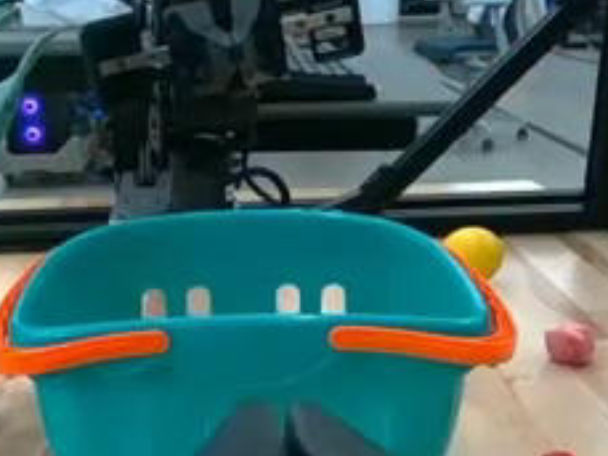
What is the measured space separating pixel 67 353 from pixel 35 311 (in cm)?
9.3

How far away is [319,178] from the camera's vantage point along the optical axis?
1.07m

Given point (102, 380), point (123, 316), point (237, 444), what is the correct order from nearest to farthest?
point (237, 444) → point (102, 380) → point (123, 316)

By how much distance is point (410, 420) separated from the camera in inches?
15.03

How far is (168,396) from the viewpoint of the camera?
0.36 metres

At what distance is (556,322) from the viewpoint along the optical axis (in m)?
0.64

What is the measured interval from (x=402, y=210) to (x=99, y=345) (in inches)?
20.58

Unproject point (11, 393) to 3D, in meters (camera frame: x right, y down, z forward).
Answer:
(-0.177, 0.100, 0.498)

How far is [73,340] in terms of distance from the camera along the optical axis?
351 millimetres

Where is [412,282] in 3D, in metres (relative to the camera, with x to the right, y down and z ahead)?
(0.060, 0.031, 0.498)

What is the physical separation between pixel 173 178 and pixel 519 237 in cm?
32.7

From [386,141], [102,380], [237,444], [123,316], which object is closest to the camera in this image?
[237,444]

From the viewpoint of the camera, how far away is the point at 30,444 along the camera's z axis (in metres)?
0.45

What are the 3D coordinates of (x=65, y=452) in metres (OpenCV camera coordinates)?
(-0.113, 0.106, 0.390)

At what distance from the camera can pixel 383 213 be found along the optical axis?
0.83m

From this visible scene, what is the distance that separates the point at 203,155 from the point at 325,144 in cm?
37.8

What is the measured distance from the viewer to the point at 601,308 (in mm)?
655

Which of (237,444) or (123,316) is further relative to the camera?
(123,316)

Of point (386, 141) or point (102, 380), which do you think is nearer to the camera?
point (102, 380)

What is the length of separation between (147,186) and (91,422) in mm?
359

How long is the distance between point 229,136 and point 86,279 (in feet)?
0.81

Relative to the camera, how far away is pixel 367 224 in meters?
0.53
